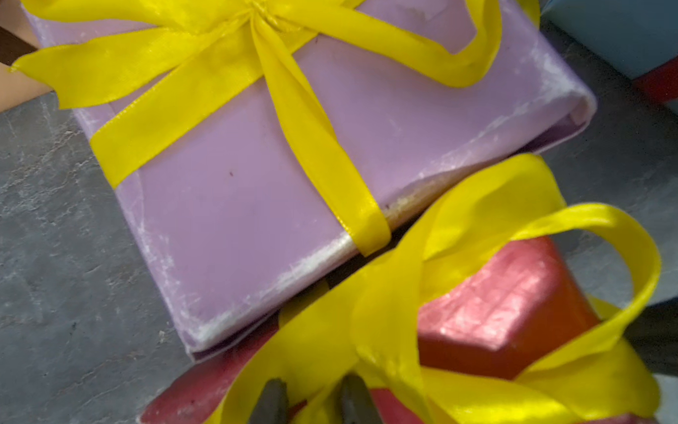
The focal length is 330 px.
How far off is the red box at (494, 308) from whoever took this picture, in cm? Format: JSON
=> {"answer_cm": 9.6}
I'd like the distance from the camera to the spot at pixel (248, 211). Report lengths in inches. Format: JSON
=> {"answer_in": 3.9}
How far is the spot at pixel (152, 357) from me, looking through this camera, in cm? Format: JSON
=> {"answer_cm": 17.2}
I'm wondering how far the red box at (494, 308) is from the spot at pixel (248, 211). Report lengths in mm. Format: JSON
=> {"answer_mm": 74}
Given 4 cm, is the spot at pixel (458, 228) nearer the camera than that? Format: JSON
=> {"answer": false}
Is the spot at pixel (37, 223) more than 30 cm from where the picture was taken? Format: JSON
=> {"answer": false}
